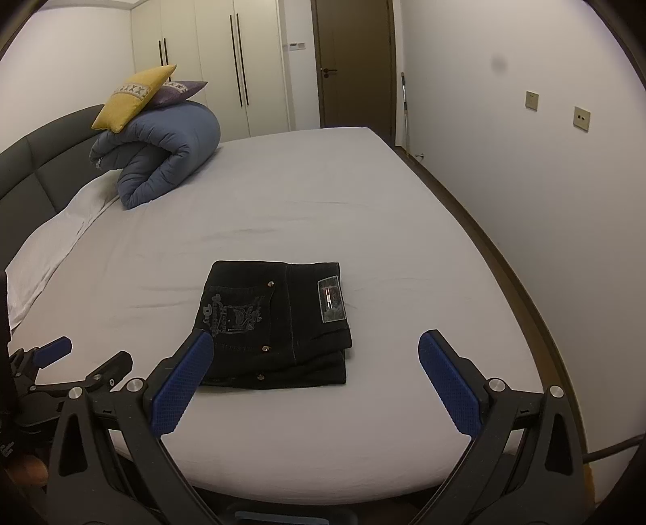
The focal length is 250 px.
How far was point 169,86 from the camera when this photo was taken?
101.1 cm

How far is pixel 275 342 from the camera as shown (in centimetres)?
38.6

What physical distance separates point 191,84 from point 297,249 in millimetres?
1521

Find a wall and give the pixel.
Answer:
[525,182]

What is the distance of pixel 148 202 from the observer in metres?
0.96

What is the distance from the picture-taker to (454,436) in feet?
0.90

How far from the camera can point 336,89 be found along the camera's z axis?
2.65 metres

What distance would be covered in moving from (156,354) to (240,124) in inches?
114.44

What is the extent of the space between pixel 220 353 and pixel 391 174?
0.87 meters

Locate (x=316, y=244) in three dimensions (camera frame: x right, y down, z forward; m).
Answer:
(-0.013, -0.052, 0.615)

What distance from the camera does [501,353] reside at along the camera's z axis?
361 mm

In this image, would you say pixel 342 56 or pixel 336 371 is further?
pixel 342 56

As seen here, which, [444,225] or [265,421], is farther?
[444,225]

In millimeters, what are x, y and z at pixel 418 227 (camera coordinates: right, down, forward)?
(263, -104, 642)

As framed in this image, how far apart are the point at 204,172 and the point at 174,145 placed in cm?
23.7

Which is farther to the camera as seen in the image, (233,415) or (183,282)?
(183,282)

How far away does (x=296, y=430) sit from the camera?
1.005 feet

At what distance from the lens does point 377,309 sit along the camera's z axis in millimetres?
465
